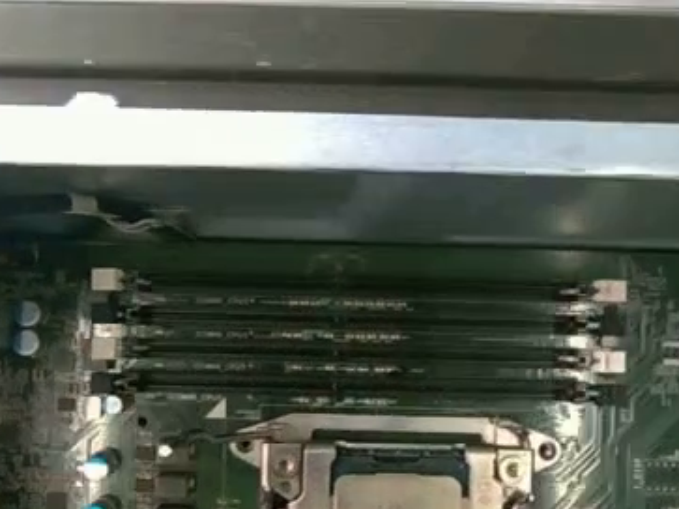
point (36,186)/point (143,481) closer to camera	Point (36,186)
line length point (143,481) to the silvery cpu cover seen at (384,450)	75 millimeters
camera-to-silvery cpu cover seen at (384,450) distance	226 millimeters
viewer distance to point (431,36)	86 millimeters
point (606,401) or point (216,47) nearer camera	Point (216,47)
